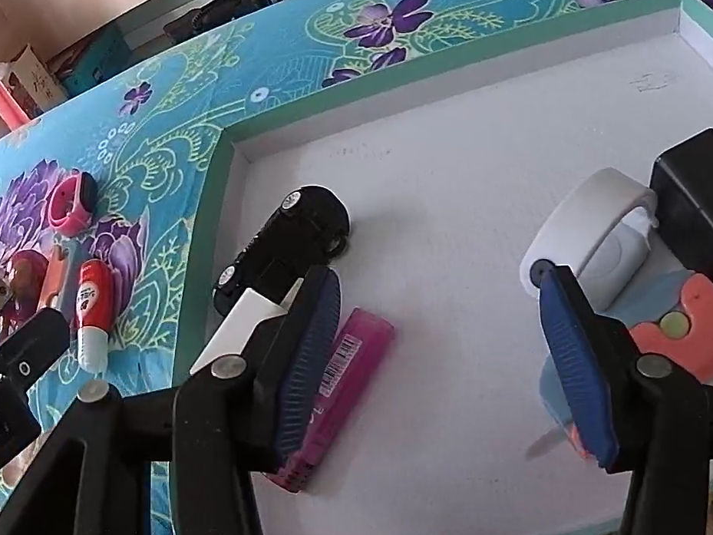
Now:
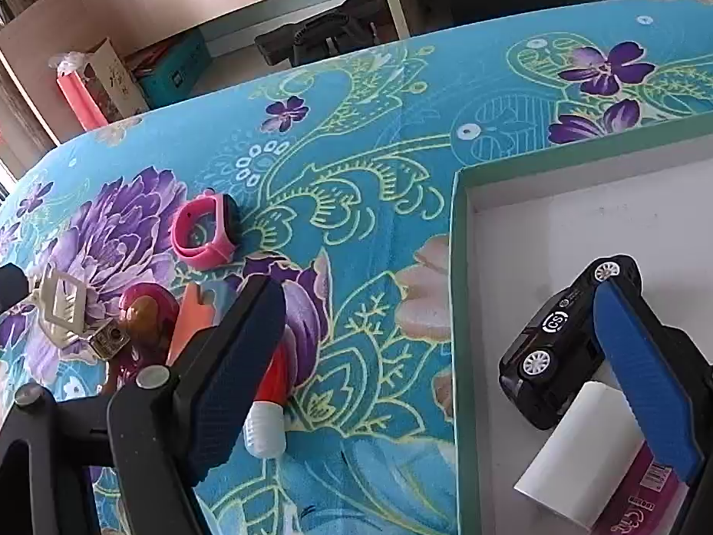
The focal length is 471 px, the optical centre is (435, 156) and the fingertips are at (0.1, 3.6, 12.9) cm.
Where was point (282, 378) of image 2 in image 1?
[107, 310]
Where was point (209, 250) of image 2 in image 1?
[70, 219]
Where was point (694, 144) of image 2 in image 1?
[436, 81]
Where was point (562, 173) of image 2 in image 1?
[309, 121]
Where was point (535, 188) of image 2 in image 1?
[295, 137]
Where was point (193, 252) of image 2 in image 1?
[60, 222]
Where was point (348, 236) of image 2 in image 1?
[164, 194]
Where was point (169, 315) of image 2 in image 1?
[41, 273]
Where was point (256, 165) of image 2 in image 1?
[111, 145]
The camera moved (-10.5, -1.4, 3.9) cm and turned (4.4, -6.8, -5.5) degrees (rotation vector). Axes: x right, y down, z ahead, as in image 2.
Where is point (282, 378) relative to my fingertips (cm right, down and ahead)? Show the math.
Same point in image 1: (107, 310)
Lens distortion: too large to triangulate
Estimated depth ≈ 19.4 cm
Right of the camera ≈ -7.2 cm
Down from the camera ≈ 10.3 cm
Offset = (right, down, depth) − fingertips = (-7.2, 10.3, 19.4) − (0.1, 3.6, 12.9) = (-7.3, 6.7, 6.5) cm
Is that point where the fingertips would close? no
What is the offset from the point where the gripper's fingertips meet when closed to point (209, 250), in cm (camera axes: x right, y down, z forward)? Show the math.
Same point in image 1: (70, 219)
Lens distortion: too large to triangulate
Estimated depth ≈ 25.8 cm
Right of the camera ≈ -13.7 cm
Down from the camera ≈ 5.7 cm
Offset = (right, down, depth) − fingertips = (-13.7, 5.7, 25.8) − (0.1, 3.6, 12.9) = (-13.8, 2.1, 12.9) cm
Is that point where the fingertips would close? no
